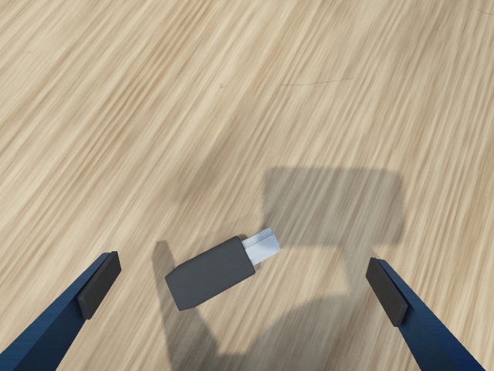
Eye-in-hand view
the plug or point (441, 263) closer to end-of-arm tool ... the plug
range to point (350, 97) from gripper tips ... 4 inches
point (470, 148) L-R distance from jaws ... right: 5 inches
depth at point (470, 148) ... 6 inches
